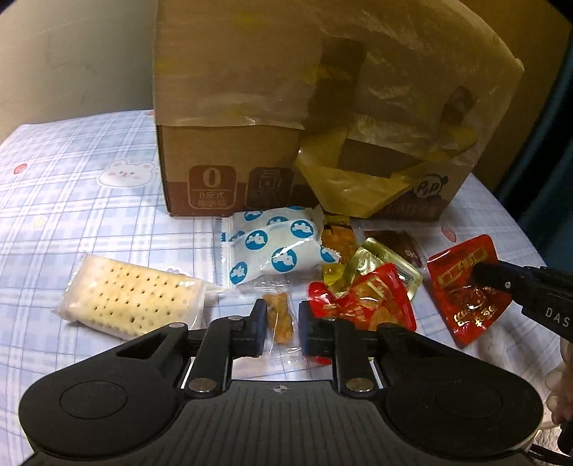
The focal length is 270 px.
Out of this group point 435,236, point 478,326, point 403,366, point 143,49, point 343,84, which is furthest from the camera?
point 143,49

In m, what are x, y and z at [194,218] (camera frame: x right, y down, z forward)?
(-0.078, -0.021, 0.223)

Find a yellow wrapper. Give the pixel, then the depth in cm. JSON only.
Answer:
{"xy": [372, 263], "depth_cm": 19.8}

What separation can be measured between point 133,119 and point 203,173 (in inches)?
10.26

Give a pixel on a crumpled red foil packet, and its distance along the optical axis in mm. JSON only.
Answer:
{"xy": [362, 303], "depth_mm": 170}

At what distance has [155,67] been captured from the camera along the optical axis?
12.4cm

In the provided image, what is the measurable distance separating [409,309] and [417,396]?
0.137 m

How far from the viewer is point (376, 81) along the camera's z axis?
140 mm

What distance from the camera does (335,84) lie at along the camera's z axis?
0.144 metres

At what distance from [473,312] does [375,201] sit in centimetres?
13.8

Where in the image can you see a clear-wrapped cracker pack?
(131, 295)

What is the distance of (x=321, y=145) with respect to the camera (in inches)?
6.82

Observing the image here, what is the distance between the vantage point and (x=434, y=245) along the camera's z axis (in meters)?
0.256

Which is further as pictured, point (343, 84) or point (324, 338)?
point (343, 84)

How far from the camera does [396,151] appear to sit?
6.99 inches

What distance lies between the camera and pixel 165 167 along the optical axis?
0.597ft

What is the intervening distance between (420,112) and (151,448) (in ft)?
0.706

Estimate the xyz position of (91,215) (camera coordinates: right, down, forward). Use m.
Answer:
(-0.178, -0.025, 0.200)

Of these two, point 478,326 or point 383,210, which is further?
point 383,210

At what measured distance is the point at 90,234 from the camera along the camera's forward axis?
0.187 metres
